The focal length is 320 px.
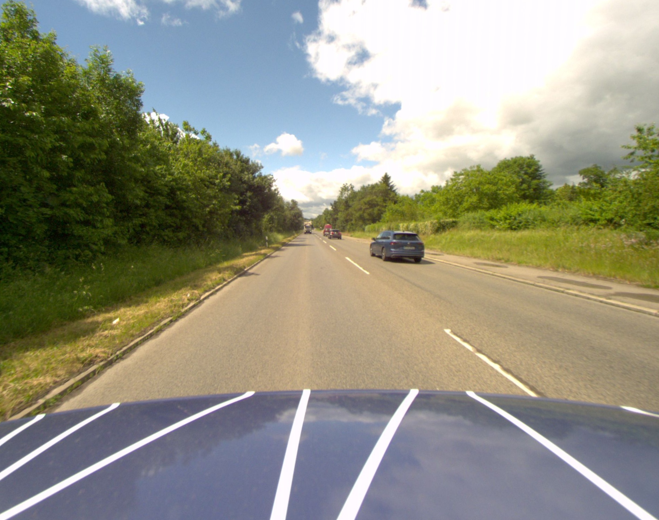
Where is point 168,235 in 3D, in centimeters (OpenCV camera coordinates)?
(-760, -116, 1438)

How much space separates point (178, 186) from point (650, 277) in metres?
17.2

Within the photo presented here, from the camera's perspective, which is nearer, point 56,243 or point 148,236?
point 56,243

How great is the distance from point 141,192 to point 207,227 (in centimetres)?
785

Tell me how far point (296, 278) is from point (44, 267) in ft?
22.9

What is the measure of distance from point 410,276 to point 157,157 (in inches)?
549

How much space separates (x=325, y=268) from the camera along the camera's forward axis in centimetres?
1298

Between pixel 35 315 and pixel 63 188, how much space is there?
5.41 metres

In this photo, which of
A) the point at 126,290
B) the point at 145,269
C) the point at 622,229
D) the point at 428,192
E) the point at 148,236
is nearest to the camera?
the point at 126,290

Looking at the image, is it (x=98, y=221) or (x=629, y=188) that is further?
(x=629, y=188)

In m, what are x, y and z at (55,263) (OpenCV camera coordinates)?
(-7.52, 0.09, 8.22)

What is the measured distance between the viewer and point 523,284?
995 centimetres

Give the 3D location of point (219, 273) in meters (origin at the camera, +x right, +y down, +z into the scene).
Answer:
(-3.98, 0.47, 11.20)

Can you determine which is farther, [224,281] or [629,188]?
[629,188]

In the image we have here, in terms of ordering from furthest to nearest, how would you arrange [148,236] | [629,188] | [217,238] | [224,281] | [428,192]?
[428,192]
[217,238]
[148,236]
[629,188]
[224,281]

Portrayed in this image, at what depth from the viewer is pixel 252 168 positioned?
1158 inches

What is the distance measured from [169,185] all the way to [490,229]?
24.3 metres

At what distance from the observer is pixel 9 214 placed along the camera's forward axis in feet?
21.1

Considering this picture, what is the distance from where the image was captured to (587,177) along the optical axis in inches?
2775

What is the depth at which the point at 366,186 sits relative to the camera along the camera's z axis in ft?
247

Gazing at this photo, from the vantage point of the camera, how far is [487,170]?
37.6 meters

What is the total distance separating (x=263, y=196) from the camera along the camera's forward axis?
3019 cm

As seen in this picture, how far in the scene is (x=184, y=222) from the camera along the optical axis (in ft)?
50.0
